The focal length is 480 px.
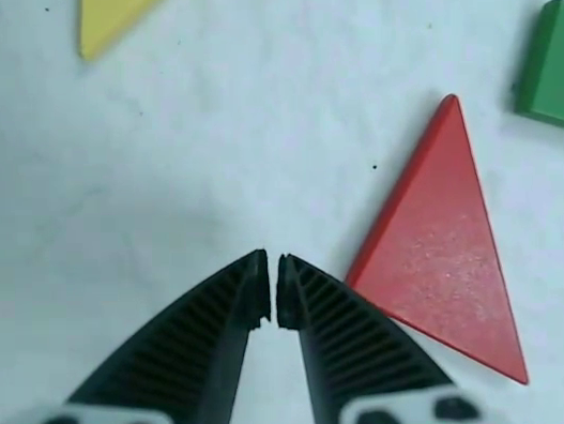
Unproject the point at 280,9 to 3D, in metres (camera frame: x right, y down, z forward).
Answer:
(0.000, -0.058, 0.138)

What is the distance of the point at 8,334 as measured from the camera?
149mm

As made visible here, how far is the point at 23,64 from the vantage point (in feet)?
0.457

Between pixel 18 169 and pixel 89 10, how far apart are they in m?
0.050

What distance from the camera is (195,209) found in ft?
0.475

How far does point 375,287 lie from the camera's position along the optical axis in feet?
0.461

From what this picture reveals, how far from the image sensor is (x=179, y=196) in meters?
0.144

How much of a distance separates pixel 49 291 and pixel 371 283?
0.095 meters

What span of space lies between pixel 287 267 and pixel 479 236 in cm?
6.1

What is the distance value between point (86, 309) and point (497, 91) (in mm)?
139

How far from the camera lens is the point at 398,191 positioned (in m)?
0.141

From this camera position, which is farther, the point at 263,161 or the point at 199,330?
the point at 263,161

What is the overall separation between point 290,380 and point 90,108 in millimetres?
101

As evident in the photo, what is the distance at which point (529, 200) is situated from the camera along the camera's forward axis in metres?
0.145

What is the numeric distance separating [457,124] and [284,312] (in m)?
0.072

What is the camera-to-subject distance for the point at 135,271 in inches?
5.79

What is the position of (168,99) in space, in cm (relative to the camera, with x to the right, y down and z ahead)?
(-3.3, -3.3, 14.1)

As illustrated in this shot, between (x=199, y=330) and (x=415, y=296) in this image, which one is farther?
(x=415, y=296)

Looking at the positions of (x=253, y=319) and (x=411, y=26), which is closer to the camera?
(x=253, y=319)

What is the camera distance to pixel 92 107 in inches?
5.55

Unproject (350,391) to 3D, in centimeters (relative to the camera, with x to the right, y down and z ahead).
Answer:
(1.2, 3.0, 8.2)
